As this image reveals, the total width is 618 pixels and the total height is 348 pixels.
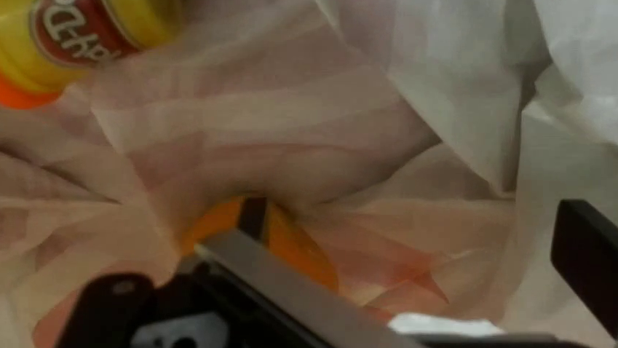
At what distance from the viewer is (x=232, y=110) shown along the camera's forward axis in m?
0.23

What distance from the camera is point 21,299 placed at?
307mm

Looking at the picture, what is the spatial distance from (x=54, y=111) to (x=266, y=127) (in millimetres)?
91

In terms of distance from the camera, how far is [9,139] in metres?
0.24

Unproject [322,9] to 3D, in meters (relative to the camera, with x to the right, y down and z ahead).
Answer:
(0.004, -0.050, 0.158)

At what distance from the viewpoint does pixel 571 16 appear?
0.551ft

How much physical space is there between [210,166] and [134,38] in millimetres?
102

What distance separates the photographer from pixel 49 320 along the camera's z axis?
12.41 inches

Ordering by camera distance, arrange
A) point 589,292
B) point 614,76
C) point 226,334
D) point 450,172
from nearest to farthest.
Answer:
point 226,334 → point 589,292 → point 614,76 → point 450,172

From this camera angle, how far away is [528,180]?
20.5 cm

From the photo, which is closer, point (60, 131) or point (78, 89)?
point (78, 89)

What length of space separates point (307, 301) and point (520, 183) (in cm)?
14.1

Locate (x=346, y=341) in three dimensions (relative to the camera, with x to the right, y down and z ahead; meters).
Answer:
(0.006, 0.026, 0.086)

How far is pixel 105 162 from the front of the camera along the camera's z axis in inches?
9.92

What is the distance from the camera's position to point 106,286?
0.10 meters

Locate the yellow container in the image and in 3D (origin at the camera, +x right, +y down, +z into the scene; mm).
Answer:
(54, 12), at (-71, -45, 148)

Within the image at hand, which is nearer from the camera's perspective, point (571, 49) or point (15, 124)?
point (571, 49)

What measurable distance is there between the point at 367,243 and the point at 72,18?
183 millimetres
